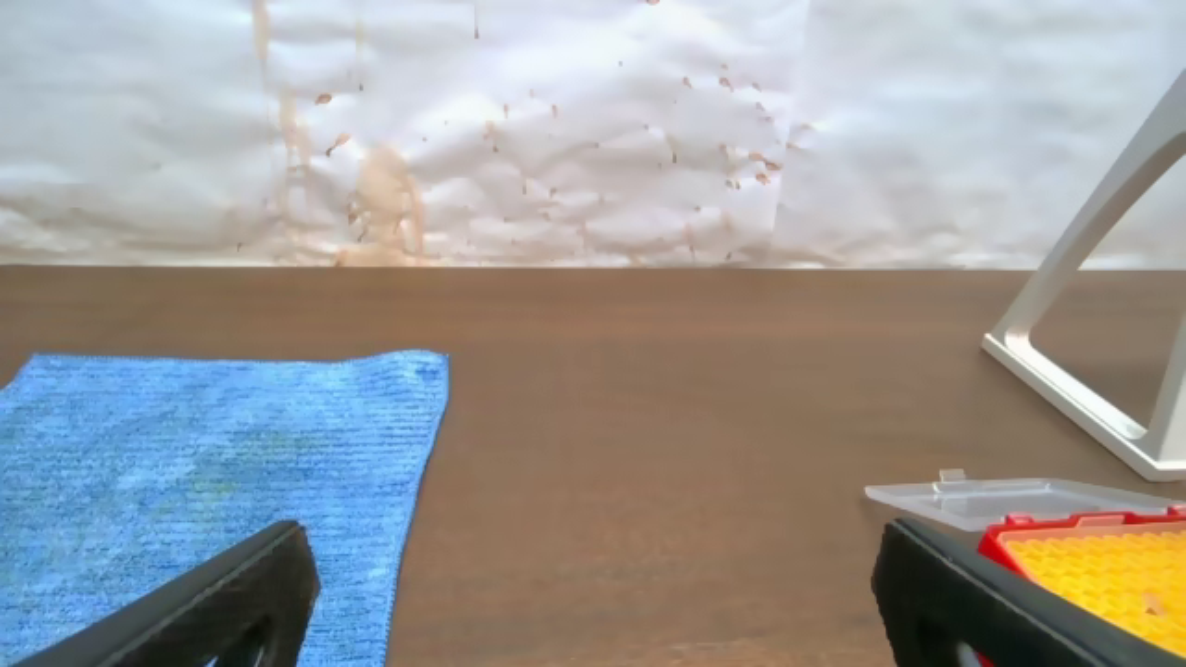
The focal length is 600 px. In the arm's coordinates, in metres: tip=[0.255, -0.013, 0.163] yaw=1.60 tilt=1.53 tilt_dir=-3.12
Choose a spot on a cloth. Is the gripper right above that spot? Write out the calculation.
Cloth: at (186, 484)
Where the gripper would land: below the image
Gap right in the image ≈ -0.224 m
Gap up in the image ≈ 0.172 m
Image right, in the arm's axes = (cos(yaw), sin(yaw)) = (cos(1.60), sin(1.60)) = (-0.029, 1.000)
Image up, in the arm's axes = (-sin(yaw), cos(yaw)) = (-1.000, -0.029)
Move = gap right * image right + gap up * image up = -0.224 * (-0.029, 1.000) + 0.172 * (-1.000, -0.029) = (-0.166, -0.229) m
Goal = tip + move = (0.255, -0.013) + (-0.166, -0.229) = (0.089, -0.242) m
Distance to move = sqrt((-0.166)^2 + (-0.229)^2) = 0.283 m
Lined up (within 0.02 m)? 0.283 >= 0.02, so no
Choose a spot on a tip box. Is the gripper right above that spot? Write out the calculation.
Tip box: at (1094, 554)
Where the gripper would land: below the image
Gap right in the image ≈ 0.212 m
Gap up in the image ≈ 0.118 m
Image right, in the arm's axes = (cos(yaw), sin(yaw)) = (cos(1.60), sin(1.60)) = (-0.029, 1.000)
Image up, in the arm's axes = (-sin(yaw), cos(yaw)) = (-1.000, -0.029)
Move = gap right * image right + gap up * image up = 0.212 * (-0.029, 1.000) + 0.118 * (-1.000, -0.029) = (-0.124, 0.209) m
Goal = tip + move = (0.255, -0.013) + (-0.124, 0.209) = (0.131, 0.196) m
Distance to move = sqrt((-0.124)^2 + 0.209^2) = 0.243 m
Lined up (within 0.02 m)? 0.243 >= 0.02, so no
